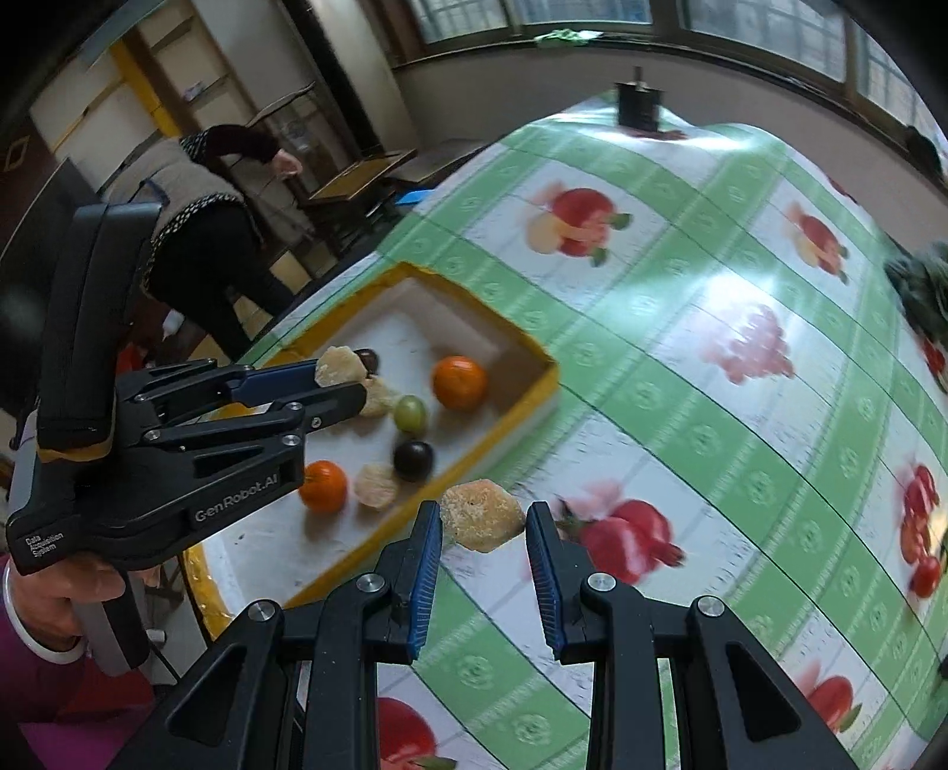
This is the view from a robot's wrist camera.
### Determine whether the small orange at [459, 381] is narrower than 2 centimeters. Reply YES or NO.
NO.

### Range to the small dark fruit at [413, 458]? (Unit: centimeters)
22.3 centimeters.

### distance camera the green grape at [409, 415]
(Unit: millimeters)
238 millimeters.

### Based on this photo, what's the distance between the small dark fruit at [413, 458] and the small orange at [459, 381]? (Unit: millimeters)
56 millimeters.

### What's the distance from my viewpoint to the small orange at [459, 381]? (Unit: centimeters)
22.8 centimeters.

